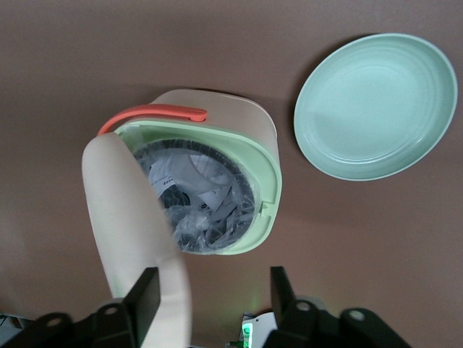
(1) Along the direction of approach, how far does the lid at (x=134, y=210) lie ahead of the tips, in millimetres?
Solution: 31 millimetres
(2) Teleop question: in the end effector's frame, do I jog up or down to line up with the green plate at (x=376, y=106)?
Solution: Up
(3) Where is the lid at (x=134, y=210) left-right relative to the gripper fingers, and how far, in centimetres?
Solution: Left 5.7 centimetres
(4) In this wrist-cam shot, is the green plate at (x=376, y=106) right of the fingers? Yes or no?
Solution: Yes
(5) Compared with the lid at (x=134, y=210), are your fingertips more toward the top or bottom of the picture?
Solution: Bottom
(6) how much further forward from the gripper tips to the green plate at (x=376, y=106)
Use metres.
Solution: 0.241 metres
